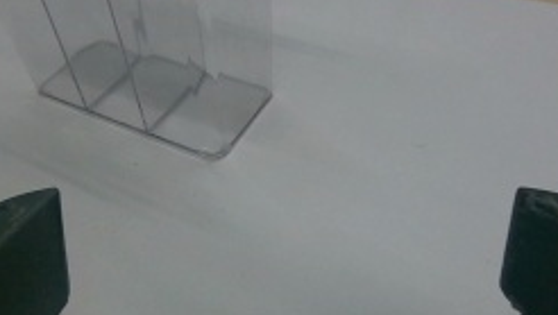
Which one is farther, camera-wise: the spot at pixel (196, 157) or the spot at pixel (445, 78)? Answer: spot at pixel (445, 78)
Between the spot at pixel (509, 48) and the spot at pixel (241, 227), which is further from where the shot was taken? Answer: spot at pixel (509, 48)
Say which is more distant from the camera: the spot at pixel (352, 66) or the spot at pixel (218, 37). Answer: spot at pixel (352, 66)
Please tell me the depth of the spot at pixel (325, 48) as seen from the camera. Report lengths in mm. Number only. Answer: 294
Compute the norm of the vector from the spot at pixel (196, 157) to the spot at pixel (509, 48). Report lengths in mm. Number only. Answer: 185
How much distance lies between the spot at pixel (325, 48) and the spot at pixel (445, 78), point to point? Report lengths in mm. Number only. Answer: 69
